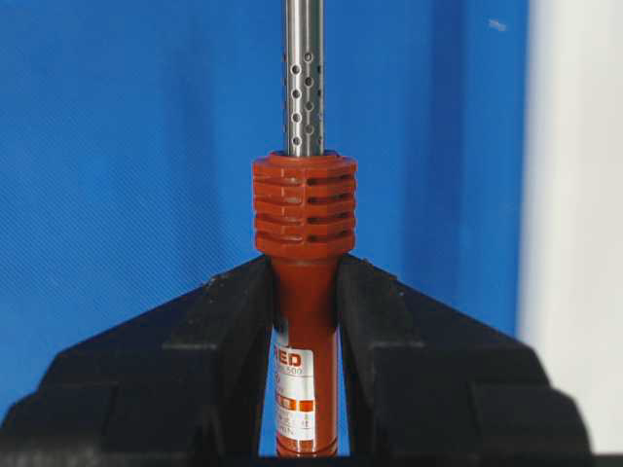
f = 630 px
depth at the blue worktop at pixel (128, 146)	21.6 cm
depth at the spot at pixel (106, 325)	22.9 cm
depth at the spot at pixel (222, 98)	21.6 cm
depth at the spot at pixel (499, 276)	23.6 cm
depth at the spot at pixel (146, 420)	7.1 cm
